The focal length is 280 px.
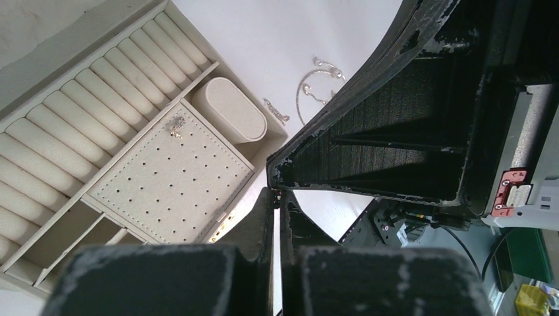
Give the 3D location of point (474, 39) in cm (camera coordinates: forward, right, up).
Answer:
(9.5, 6.6, 4.1)

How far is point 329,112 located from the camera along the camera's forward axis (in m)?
0.119

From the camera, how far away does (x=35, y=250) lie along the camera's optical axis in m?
0.197

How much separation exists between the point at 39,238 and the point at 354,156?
221 millimetres

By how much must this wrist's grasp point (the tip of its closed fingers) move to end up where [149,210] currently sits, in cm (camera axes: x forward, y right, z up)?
(8.3, -10.6, -2.5)

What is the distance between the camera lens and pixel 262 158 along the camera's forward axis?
28.7cm

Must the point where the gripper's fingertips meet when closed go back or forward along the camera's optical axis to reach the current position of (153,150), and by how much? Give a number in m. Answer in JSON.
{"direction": "forward", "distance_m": 0.085}

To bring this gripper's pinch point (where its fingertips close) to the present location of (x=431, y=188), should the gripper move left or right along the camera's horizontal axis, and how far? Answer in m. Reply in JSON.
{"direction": "right", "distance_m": 0.066}

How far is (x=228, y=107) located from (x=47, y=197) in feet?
0.499

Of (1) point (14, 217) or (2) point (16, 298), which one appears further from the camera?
(2) point (16, 298)

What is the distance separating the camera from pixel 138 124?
232 millimetres

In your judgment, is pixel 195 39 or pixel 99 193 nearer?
pixel 99 193

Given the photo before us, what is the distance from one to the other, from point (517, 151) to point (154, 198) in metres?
0.234

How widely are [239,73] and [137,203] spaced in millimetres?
205

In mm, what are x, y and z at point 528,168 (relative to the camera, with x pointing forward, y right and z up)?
(97, 85, -3)

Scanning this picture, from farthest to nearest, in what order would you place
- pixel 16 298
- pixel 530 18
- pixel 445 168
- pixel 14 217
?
pixel 16 298, pixel 14 217, pixel 445 168, pixel 530 18

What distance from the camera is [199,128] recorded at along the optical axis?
0.839ft

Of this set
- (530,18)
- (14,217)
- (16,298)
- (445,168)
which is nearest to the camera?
(530,18)

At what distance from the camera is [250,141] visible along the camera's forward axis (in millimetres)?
275

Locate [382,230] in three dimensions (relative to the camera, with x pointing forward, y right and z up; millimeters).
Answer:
(500, 179, -127)

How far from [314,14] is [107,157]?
35.3 cm

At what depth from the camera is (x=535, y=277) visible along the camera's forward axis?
0.784m

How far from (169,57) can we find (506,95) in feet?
0.788

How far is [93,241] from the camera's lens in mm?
213

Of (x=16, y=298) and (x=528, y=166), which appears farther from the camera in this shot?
(x=16, y=298)

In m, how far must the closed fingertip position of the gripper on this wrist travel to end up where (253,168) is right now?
0.134

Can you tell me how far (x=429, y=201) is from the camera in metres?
0.119
